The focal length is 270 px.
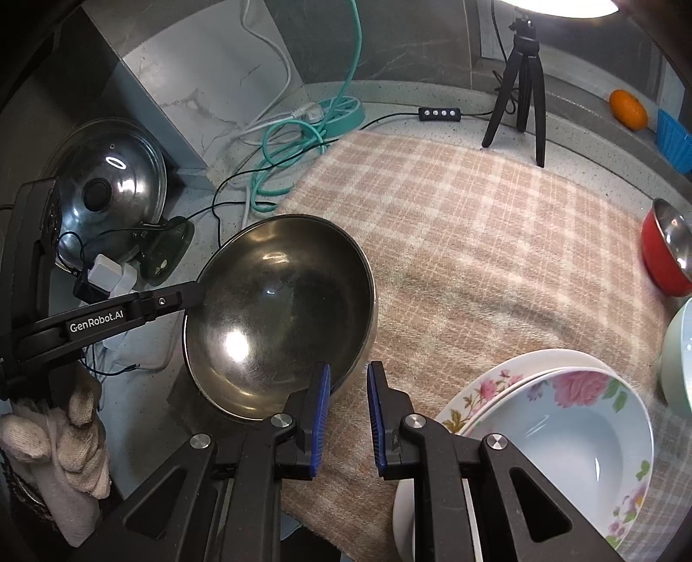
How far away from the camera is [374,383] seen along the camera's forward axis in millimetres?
104

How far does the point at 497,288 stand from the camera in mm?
191

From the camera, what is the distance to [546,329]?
0.168 meters

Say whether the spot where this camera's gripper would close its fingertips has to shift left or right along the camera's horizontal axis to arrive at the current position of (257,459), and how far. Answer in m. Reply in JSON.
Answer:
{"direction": "left", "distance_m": 0.025}

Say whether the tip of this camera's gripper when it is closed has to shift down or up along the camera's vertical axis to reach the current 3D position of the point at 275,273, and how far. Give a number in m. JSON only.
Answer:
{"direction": "up", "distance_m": 0.056}

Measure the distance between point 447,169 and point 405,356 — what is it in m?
0.207

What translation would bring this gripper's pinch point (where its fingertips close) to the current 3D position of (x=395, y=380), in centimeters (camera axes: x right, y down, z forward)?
(3.5, 2.3, 6.2)

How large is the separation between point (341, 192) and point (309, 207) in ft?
0.127

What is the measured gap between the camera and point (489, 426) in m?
0.120

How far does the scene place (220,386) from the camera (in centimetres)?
16.1

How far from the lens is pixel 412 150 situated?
0.925ft

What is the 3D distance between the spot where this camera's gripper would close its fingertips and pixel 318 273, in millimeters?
74

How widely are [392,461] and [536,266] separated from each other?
0.209 metres

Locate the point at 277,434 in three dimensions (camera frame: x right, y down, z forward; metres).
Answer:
(-0.021, 0.040, 0.071)

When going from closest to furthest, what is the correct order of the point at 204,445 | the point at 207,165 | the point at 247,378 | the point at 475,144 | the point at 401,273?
the point at 204,445
the point at 247,378
the point at 401,273
the point at 475,144
the point at 207,165

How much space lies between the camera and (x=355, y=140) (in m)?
0.312

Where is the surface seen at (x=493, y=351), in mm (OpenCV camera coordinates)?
(110, 39, 177)

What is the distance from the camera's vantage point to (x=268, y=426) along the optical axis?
75mm

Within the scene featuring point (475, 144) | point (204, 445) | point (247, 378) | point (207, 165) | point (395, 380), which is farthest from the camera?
point (207, 165)

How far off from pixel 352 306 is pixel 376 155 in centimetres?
22.5

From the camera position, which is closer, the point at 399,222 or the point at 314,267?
the point at 314,267

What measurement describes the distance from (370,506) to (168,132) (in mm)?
559

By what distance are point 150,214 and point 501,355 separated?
1.968ft

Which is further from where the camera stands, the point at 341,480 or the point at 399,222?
the point at 399,222

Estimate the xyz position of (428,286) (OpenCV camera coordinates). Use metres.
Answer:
(0.066, -0.011, 0.210)

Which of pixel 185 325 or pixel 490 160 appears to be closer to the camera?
pixel 185 325

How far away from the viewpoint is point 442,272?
21.0 cm
